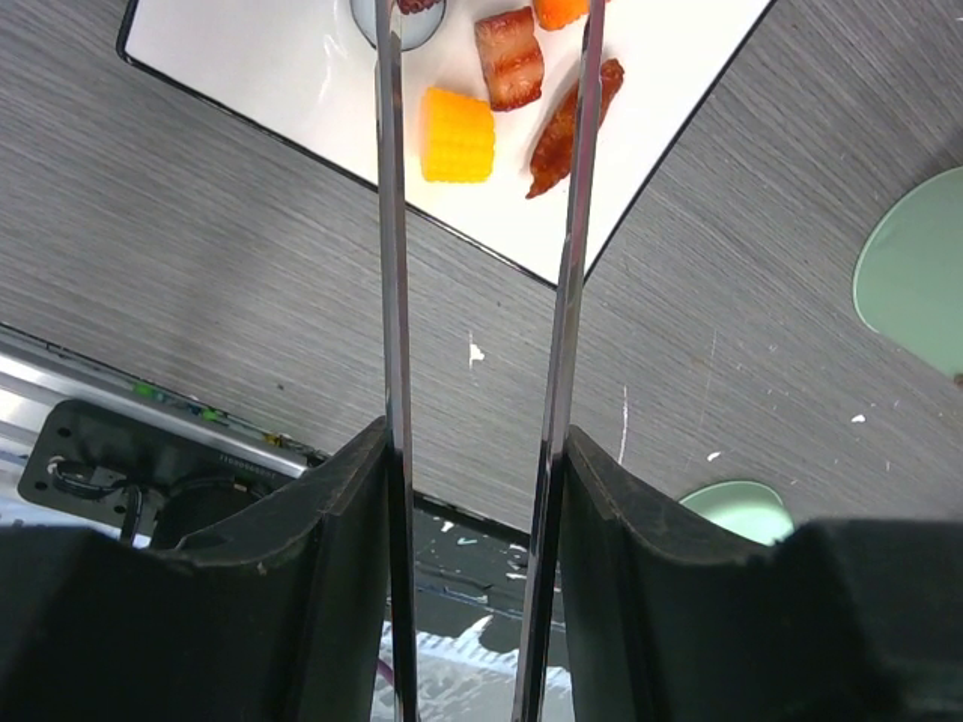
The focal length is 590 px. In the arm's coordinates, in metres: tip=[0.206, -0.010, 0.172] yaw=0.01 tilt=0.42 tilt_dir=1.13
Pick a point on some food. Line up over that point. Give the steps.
Food: pixel (513, 63)
Going straight down, the gripper lands at: (413, 241)
Gap right in the picture ≈ 0.040 m
Gap up in the picture ≈ 0.079 m
Picture right, in the arm's axes = (cos(yaw), sin(yaw)) = (cos(0.01), sin(0.01)) = (1.000, 0.010)
Picture up, in the arm's axes = (-sin(yaw), cos(yaw)) = (-0.010, 1.000)
Move = gap right * picture right + gap up * picture up = 0.040 * (1.000, 0.010) + 0.079 * (-0.010, 1.000) = (0.039, 0.079) m
Target = tip + move = (0.206, -0.010) + (0.039, 0.079) = (0.245, 0.069) m
Length of the move = sqrt(0.039^2 + 0.079^2) = 0.088 m
Lined up before the move (within 0.02 m)? 0.088 >= 0.02, so no
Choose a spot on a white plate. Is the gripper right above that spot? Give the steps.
White plate: pixel (289, 63)
Going straight down, the gripper lands at: (413, 241)
Gap right in the picture ≈ -0.046 m
Gap up in the picture ≈ 0.078 m
Picture right, in the arm's axes = (cos(yaw), sin(yaw)) = (cos(0.01), sin(0.01)) = (1.000, 0.010)
Picture up, in the arm's axes = (-sin(yaw), cos(yaw)) = (-0.010, 1.000)
Move = gap right * picture right + gap up * picture up = -0.046 * (1.000, 0.010) + 0.078 * (-0.010, 1.000) = (-0.047, 0.078) m
Target = tip + move = (0.206, -0.010) + (-0.047, 0.078) = (0.159, 0.068) m
Length of the move = sqrt((-0.047)^2 + 0.078^2) = 0.091 m
Lined up (within 0.02 m)? 0.091 >= 0.02, so no
